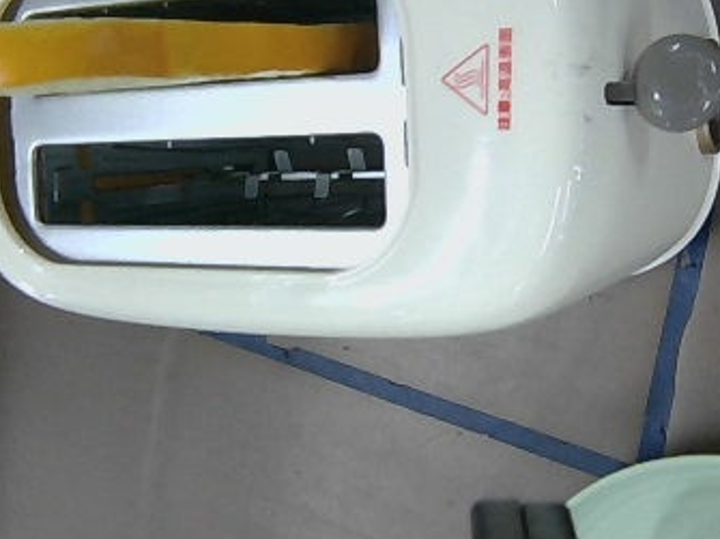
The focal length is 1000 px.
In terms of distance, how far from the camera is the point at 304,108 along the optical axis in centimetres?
27.5

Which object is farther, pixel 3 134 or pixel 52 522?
pixel 52 522

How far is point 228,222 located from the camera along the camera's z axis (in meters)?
0.303

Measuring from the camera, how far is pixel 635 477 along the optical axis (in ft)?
1.253

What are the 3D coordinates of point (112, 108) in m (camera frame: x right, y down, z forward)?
(-0.075, -0.050, 0.312)

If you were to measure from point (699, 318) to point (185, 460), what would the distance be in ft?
0.901

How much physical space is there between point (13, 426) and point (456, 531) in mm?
275

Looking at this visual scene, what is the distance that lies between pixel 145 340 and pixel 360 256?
11.13 inches

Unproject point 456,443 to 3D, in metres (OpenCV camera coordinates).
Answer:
(0.043, 0.077, 0.445)

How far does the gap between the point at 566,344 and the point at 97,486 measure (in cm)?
28.3

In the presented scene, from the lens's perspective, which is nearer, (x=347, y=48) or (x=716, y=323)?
(x=347, y=48)

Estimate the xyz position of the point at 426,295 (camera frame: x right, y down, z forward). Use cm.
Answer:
(1.7, 0.7, 26.0)

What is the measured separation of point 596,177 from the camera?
0.796 ft

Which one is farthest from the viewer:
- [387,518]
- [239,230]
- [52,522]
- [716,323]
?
[52,522]

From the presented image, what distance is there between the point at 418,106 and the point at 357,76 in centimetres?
2.3

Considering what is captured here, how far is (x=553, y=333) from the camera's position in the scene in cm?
41.4

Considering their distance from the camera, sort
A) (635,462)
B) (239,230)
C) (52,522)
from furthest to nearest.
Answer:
(52,522)
(635,462)
(239,230)

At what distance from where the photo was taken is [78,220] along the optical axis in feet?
1.084

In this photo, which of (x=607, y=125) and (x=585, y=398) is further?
(x=585, y=398)

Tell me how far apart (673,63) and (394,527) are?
0.291 m

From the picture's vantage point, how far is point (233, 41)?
0.820 ft

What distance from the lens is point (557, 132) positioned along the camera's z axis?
23.5 cm

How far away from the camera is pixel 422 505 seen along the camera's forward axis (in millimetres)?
458
